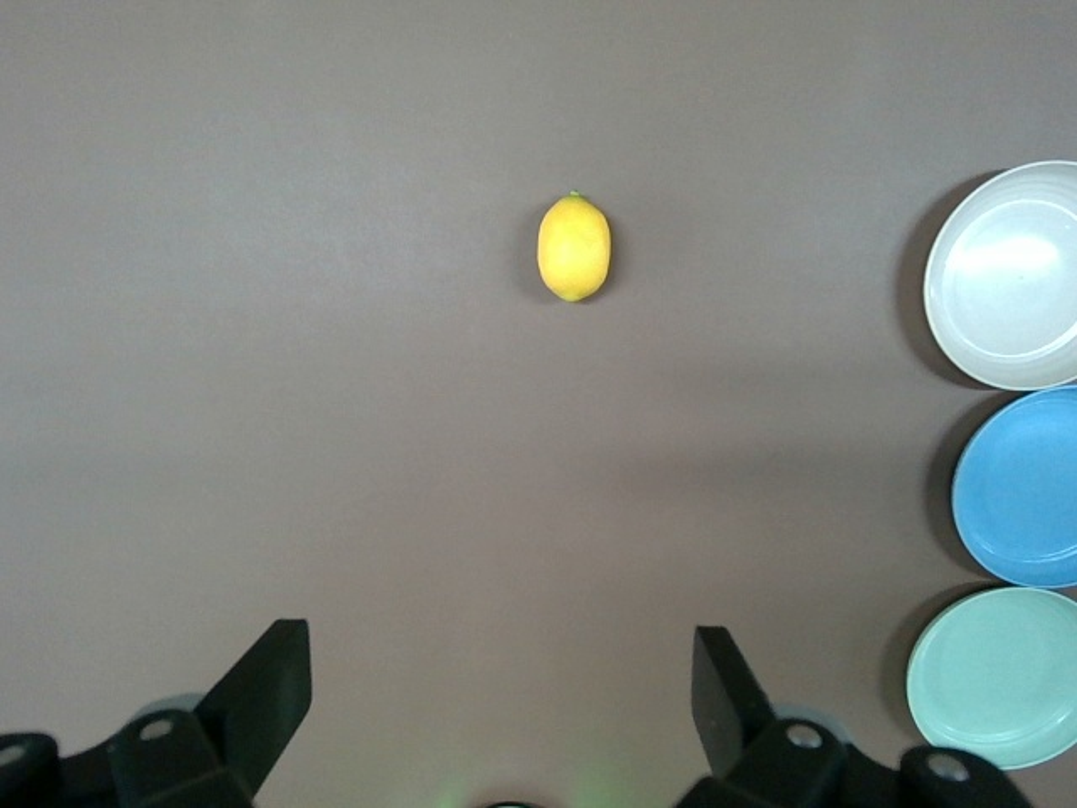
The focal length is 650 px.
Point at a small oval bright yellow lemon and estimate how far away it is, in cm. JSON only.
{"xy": [574, 231], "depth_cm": 53.9}
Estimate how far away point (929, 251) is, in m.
0.589
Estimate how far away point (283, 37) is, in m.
0.566
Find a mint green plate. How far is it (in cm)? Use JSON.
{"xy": [993, 665], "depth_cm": 64.5}
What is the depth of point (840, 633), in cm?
65.4
